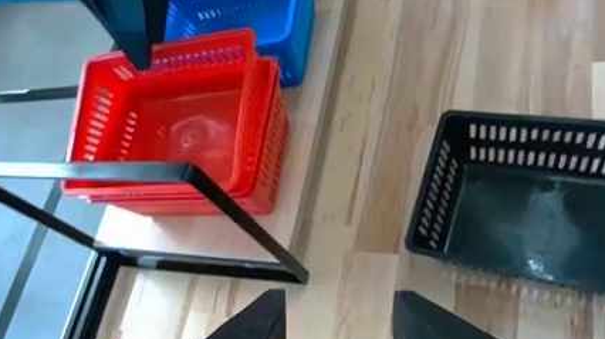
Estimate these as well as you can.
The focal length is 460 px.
Q1. Suppose the planner flips the frame vertically. Which side, left or right, holds the black basket at <560, 197>?
A: right
B: left
A1. A: right

Q2. If a pan meant to centre the red basket at <193, 109> went the wrong way, which edge of the view would the red basket at <193, 109> drift toward, left or right?
A: right
B: left
A2. B: left

